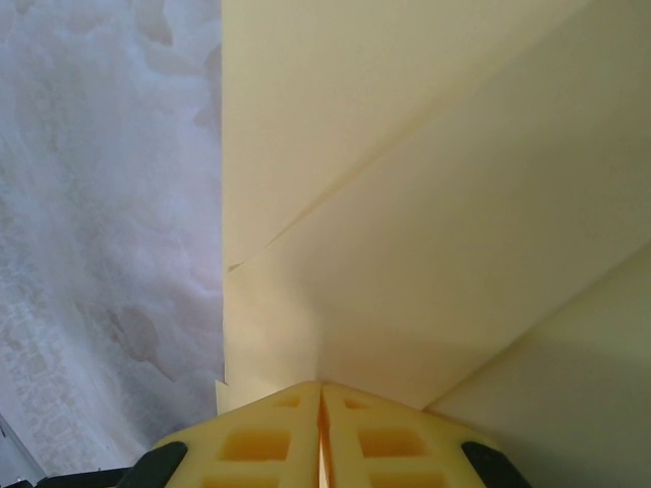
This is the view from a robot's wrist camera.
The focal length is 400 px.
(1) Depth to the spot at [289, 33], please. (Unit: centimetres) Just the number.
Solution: 6.9
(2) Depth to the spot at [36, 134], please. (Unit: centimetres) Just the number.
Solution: 15.3
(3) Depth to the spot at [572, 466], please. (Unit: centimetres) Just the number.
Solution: 6.1
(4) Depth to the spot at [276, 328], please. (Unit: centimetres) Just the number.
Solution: 9.6
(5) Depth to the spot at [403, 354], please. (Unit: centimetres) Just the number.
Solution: 7.5
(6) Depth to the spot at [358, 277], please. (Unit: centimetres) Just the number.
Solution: 7.6
